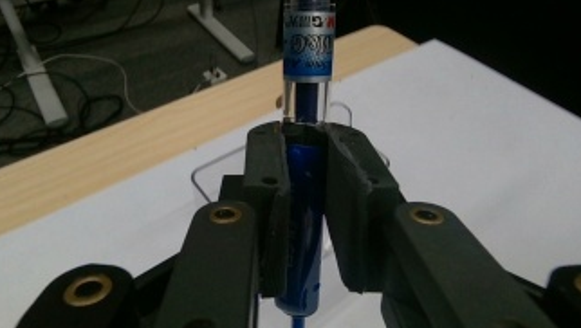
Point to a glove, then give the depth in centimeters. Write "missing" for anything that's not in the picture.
missing
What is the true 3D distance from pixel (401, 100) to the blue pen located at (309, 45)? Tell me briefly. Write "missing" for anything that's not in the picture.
Around 38.3 cm, point to point.
